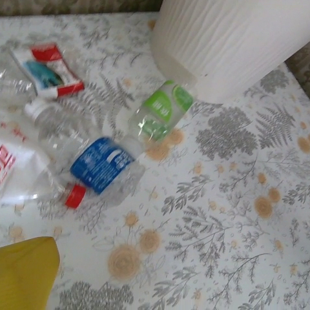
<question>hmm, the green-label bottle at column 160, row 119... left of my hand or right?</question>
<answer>left</answer>
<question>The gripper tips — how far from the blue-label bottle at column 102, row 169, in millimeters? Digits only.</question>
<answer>215</answer>
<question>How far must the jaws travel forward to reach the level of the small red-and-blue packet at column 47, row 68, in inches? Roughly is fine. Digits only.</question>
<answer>11</answer>
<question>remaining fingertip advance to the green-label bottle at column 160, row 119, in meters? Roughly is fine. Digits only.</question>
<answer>0.27</answer>
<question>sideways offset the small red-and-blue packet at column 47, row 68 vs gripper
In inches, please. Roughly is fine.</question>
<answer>left: 7</answer>
